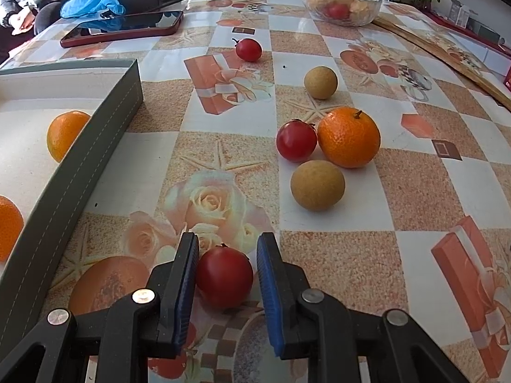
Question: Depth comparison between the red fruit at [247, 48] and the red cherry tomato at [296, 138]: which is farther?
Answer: Probably the red fruit.

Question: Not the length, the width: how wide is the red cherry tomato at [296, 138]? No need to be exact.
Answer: I'd say 2 cm.

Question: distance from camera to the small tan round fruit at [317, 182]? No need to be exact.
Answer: Approximately 13 cm.

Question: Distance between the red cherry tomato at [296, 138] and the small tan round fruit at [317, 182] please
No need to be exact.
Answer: It's about 3 cm.

